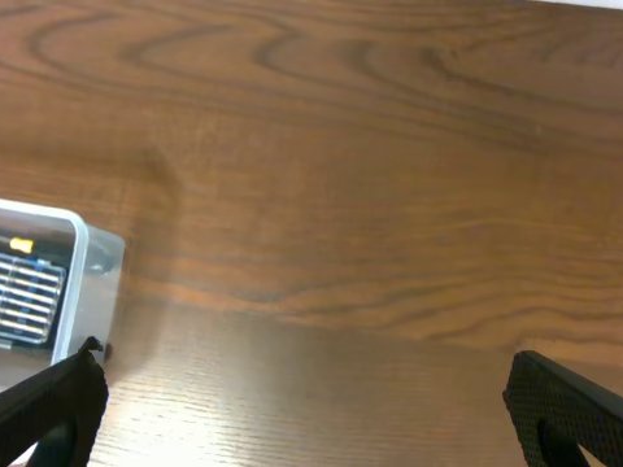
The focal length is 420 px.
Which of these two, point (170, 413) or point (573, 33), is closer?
point (170, 413)

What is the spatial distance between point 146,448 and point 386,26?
47.2 centimetres

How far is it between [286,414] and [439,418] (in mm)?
140

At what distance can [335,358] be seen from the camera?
39.3 cm

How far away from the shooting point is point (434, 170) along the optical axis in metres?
0.410

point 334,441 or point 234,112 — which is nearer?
point 334,441

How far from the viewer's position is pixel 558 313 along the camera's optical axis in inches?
15.49

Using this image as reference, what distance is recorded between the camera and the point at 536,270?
398 mm

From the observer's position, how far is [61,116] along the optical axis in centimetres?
42.3

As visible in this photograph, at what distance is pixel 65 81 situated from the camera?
0.427 meters

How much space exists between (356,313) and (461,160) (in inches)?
7.06

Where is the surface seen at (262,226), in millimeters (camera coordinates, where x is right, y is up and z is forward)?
(-47, 7, 407)

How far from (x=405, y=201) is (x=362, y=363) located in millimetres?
158

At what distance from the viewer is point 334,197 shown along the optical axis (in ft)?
1.341

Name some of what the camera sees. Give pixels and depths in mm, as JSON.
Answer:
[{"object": "container", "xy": [97, 266], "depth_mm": 390}]

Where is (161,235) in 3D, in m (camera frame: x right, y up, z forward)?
(-0.146, -0.002, 0.408)

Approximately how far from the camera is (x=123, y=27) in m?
0.431
